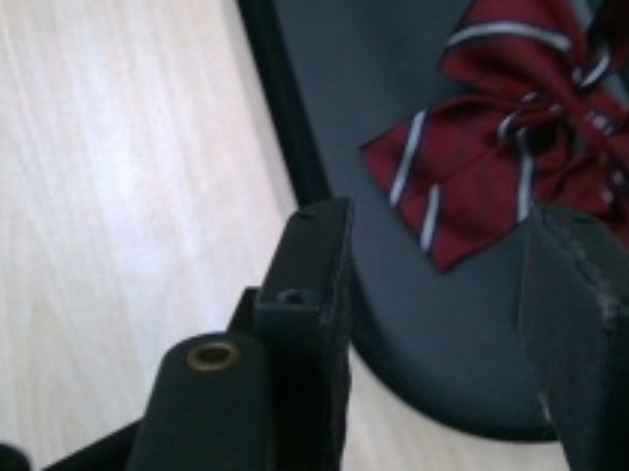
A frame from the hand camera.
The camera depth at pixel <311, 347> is 7.5 cm.
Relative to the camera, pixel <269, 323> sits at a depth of 7.5 cm.
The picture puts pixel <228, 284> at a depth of 28.2 cm.
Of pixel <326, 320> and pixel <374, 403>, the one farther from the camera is pixel <374, 403>.
